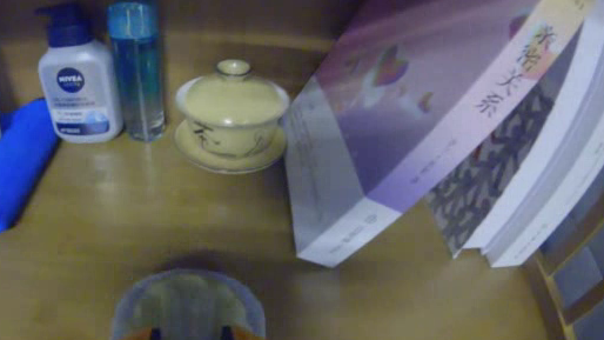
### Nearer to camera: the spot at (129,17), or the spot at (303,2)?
The spot at (129,17)

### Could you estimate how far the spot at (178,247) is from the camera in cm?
21.7 cm

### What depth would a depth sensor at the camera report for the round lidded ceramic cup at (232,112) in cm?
24.5 cm

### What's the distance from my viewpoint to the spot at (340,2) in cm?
27.2 cm

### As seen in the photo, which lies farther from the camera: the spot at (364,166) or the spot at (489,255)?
The spot at (489,255)

